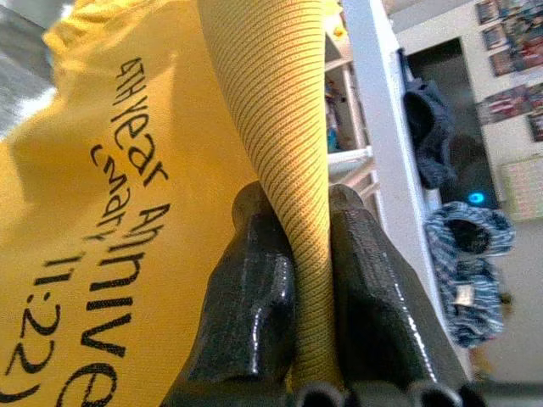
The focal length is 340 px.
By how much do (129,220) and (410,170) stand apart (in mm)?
403

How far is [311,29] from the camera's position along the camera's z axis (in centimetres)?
7.2

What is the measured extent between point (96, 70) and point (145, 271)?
128mm

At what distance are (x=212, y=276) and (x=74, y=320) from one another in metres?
0.085

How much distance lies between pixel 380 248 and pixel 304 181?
19 millimetres

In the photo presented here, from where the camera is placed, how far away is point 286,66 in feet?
0.229

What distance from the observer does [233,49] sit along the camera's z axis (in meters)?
0.076

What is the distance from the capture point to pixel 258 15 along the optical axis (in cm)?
7.3

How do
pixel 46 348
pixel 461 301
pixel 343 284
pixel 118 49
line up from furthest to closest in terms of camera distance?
1. pixel 461 301
2. pixel 118 49
3. pixel 46 348
4. pixel 343 284

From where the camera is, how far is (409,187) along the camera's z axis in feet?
1.444

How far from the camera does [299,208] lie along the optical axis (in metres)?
0.067

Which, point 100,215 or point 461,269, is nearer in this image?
point 100,215

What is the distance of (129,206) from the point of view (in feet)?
0.472

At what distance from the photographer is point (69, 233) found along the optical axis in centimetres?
15.3

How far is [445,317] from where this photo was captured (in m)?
0.499

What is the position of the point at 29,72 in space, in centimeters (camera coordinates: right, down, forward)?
(-54.2, -29.0, 77.4)

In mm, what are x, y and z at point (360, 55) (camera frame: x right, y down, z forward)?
(123, -197, 463)

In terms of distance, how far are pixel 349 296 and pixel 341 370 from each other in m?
0.015

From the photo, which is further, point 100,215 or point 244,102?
point 100,215

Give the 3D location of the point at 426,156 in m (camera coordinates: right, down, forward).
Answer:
(0.253, -0.071, 0.551)

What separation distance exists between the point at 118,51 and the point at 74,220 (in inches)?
3.62

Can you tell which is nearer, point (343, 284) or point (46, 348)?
point (343, 284)

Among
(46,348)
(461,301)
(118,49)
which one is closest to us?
(46,348)
